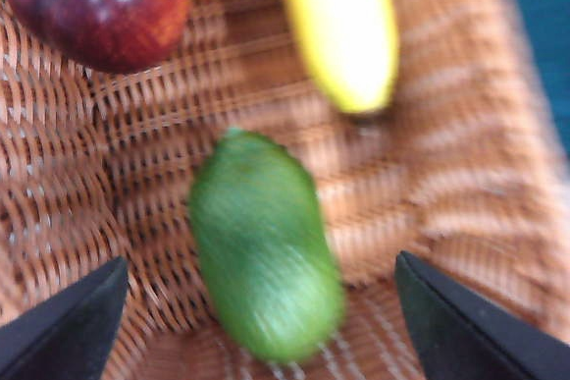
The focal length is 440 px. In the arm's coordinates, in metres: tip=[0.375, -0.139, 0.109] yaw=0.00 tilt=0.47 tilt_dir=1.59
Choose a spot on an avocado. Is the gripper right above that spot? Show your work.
Avocado: pixel (264, 246)
Where the gripper would land: (267, 257)
Gap right in the picture ≈ 0.000 m
Gap up in the picture ≈ 0.004 m
Picture right, in the arm's axes = (cos(yaw), sin(yaw)) = (cos(0.00), sin(0.00)) = (1.000, 0.000)
Picture up, in the arm's axes = (-sin(yaw), cos(yaw)) = (0.000, 1.000)
Move = gap right * picture right + gap up * picture up = 0.000 * (1.000, 0.000) + 0.004 * (0.000, 1.000) = (0.000, 0.004) m
Goal = tip + move = (0.375, -0.139) + (0.000, 0.004) = (0.375, -0.135) m
Length of the move = sqrt(0.000^2 + 0.004^2) = 0.004 m
Lined up (within 0.02 m)? 0.004 < 0.02, so yes
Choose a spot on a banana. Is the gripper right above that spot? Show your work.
Banana: pixel (335, 8)
Where the gripper would land: (267, 257)
Gap right in the picture ≈ 0.026 m
Gap up in the picture ≈ 0.091 m
Picture right, in the arm's axes = (cos(yaw), sin(yaw)) = (cos(0.00), sin(0.00)) = (1.000, 0.000)
Picture up, in the arm's axes = (-sin(yaw), cos(yaw)) = (0.000, 1.000)
Move = gap right * picture right + gap up * picture up = 0.026 * (1.000, 0.000) + 0.091 * (0.000, 1.000) = (0.026, 0.091) m
Goal = tip + move = (0.375, -0.139) + (0.026, 0.091) = (0.401, -0.048) m
Length of the move = sqrt(0.026^2 + 0.091^2) = 0.095 m
Lined up (within 0.02 m)? 0.095 >= 0.02, so no
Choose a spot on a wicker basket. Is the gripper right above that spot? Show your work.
Wicker basket: pixel (40, 198)
Where the gripper would land: (267, 257)
Gap right in the picture ≈ -0.082 m
Gap up in the picture ≈ 0.021 m
Picture right, in the arm's axes = (cos(yaw), sin(yaw)) = (cos(0.00), sin(0.00)) = (1.000, 0.000)
Picture up, in the arm's axes = (-sin(yaw), cos(yaw)) = (0.000, 1.000)
Move = gap right * picture right + gap up * picture up = -0.082 * (1.000, 0.000) + 0.021 * (0.000, 1.000) = (-0.082, 0.021) m
Goal = tip + move = (0.375, -0.139) + (-0.082, 0.021) = (0.293, -0.118) m
Length of the move = sqrt((-0.082)^2 + 0.021^2) = 0.085 m
Lined up (within 0.02 m)? 0.085 >= 0.02, so no
